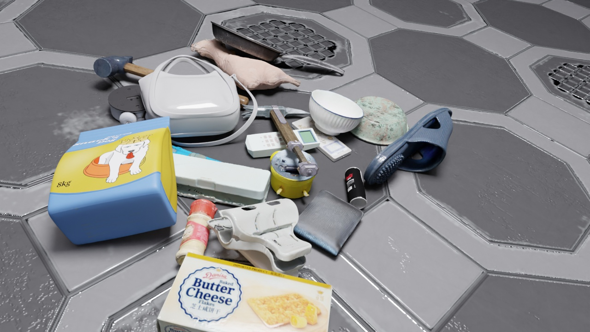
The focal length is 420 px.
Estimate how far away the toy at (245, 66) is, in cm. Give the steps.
Edge pixels: (197, 41), (299, 86)
Actual span parallel to the image plane ≈ 27.0 cm
Span in the image = √((299 - 197)² + (86 - 41)²) = 111 px
Distance = focal length × actual span / span in the image = 420 × 27.0 / 111 = 102.2 cm
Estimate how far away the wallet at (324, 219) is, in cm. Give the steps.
Edge pixels: (304, 208), (350, 235)
Actual span parallel to the image plane ≈ 8.9 cm
Span in the image = √((350 - 304)² + (235 - 208)²) = 53 px
Distance = focal length × actual span / span in the image = 420 × 8.9 / 53 = 70.5 cm
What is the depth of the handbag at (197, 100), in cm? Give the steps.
Edge pixels: (142, 100), (256, 100)
Actual span parallel to the image plane ≈ 23.0 cm
Span in the image = 256 - 142 = 114 px
Distance = focal length × actual span / span in the image = 420 × 23.0 / 114 = 84.7 cm
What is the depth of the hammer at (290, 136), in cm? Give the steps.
Edge pixels: (275, 105), (311, 176)
Actual span parallel to the image plane ≈ 14.9 cm
Span in the image = √((311 - 275)² + (176 - 105)²) = 80 px
Distance = focal length × actual span / span in the image = 420 × 14.9 / 80 = 78.2 cm
